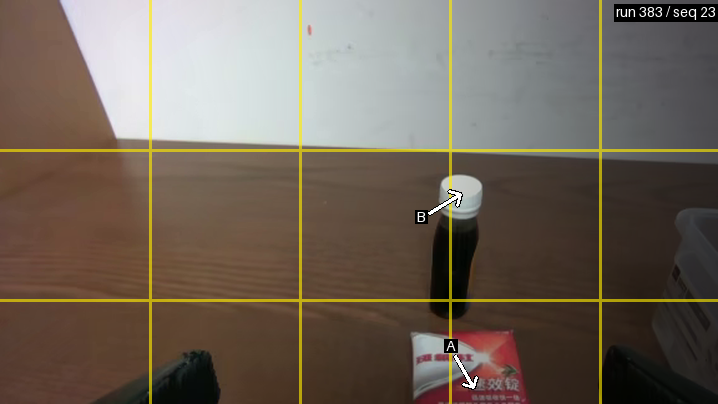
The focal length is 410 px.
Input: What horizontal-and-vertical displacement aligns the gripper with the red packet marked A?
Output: You'd go 4.3 cm right and 11.7 cm down.
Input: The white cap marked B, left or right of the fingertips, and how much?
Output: Probably 4.1 cm right.
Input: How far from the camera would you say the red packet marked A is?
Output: I'd estimate 23.6 cm.
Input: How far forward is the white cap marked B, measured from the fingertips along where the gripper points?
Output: Still 18.6 cm.
